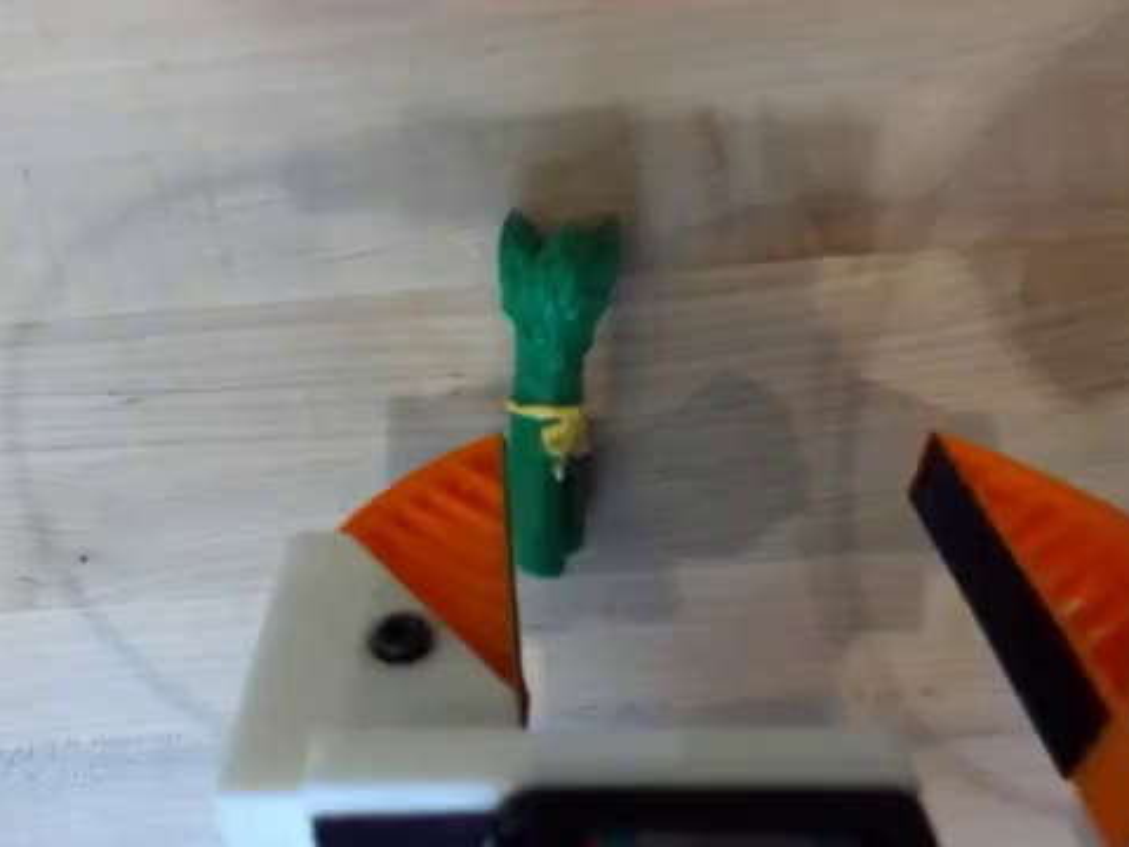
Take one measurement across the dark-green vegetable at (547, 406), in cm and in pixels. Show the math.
Real span ≈ 9.6 cm
Edge pixels: (536, 575), (561, 223)
Span in pixels = √((561 − 536)² + (575 − 223)²) = 353 px
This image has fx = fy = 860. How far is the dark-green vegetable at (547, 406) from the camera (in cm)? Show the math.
Distance from the camera = focal length × real span ÷ span in pixels = 860 × 9.6 ÷ 353 = 23.4 cm
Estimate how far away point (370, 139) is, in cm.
24.7
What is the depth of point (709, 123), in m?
0.243
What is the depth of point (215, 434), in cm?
26.4
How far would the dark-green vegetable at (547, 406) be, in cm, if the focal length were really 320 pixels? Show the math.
Distance from the camera = focal length × real span ÷ span in pixels = 320 × 9.6 ÷ 353 = 8.7 cm
